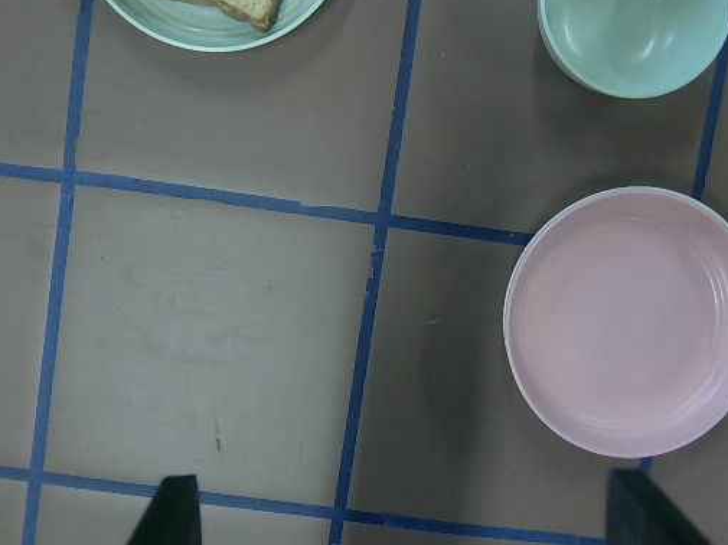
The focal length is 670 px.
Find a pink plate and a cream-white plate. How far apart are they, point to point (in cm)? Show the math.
Pink plate: at (633, 310), depth ≈ 52.9 cm
Cream-white plate: at (196, 28), depth ≈ 49.7 cm
Offset across the image ≈ 40.0 cm
Depth offset = 52.9 - 49.7 = 3.2 cm
Distance = √(offset across the image² + depth offset²) = √(40.0² + 3.2²) = 40.1 cm
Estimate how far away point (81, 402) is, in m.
0.526
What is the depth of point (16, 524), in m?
0.533
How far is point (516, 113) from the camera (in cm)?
51.8
